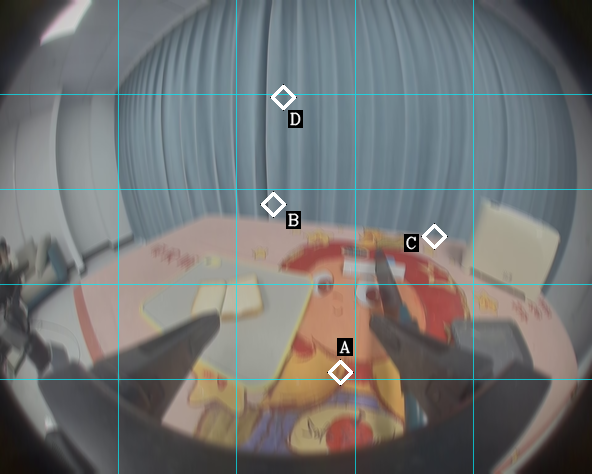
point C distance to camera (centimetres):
84.4
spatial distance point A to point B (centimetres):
101.6
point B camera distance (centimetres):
106.1
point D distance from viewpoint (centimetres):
79.3
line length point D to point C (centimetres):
130.3
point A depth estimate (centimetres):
13.3
